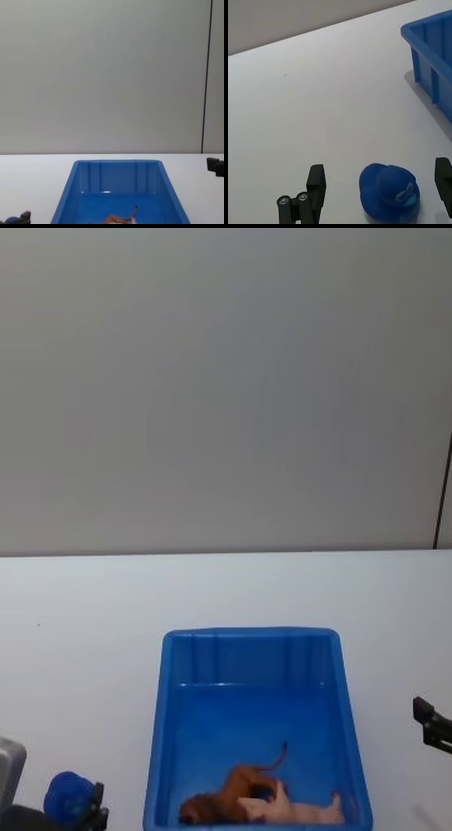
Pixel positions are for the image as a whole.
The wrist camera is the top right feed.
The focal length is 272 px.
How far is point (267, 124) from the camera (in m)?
0.309
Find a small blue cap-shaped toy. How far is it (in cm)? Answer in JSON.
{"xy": [389, 194], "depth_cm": 18.0}
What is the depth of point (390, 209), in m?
0.186
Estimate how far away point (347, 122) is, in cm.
29.5
